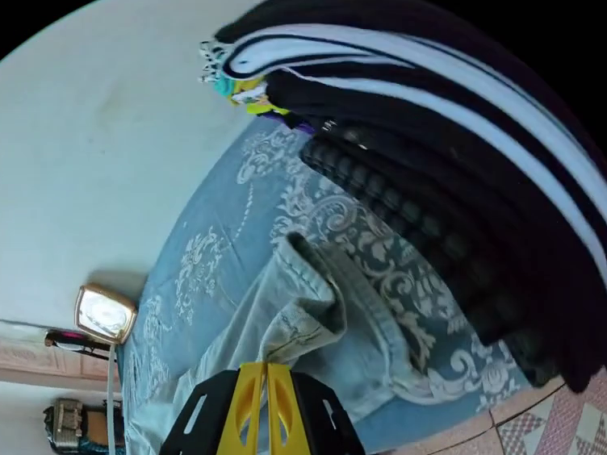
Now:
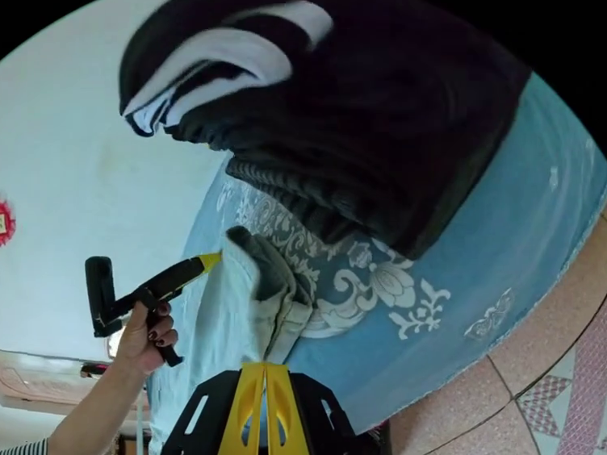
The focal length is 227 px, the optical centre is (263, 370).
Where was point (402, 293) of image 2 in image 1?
[499, 383]
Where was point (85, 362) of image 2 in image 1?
[50, 329]
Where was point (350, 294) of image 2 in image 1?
[463, 375]
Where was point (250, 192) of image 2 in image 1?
[307, 180]
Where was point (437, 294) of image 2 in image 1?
[517, 385]
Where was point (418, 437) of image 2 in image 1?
[405, 445]
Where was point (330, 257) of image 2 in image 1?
[452, 327]
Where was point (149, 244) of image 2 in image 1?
[141, 204]
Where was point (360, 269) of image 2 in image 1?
[480, 355]
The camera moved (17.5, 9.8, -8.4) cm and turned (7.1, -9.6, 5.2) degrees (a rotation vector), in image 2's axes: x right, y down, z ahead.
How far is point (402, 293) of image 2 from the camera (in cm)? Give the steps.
Match in image 1: (499, 383)
Lens distortion: too large to triangulate
Estimated depth ~ 22.7 cm
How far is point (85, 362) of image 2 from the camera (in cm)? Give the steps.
Match in image 1: (50, 329)
Lens distortion: too large to triangulate
Estimated depth ~ 200.4 cm
